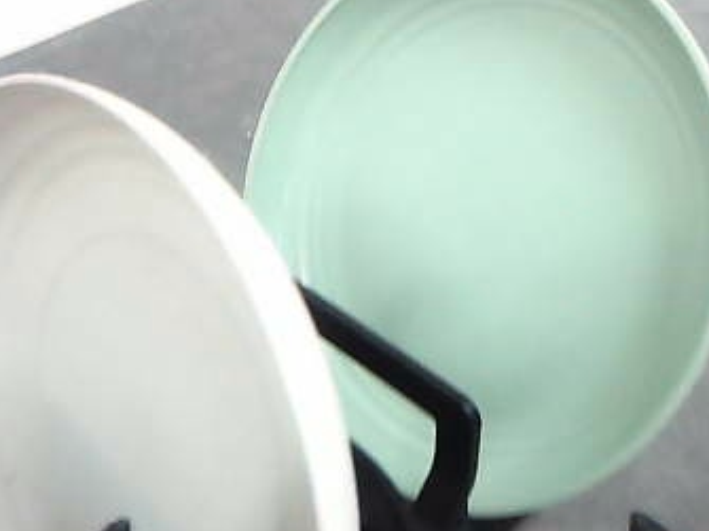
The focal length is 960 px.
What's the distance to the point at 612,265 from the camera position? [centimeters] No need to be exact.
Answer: Around 32 centimeters
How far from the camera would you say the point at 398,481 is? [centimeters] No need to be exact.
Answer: Around 35 centimeters
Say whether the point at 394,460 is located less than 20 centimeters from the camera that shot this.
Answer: Nope
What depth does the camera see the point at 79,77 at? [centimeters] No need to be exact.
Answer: Around 62 centimeters
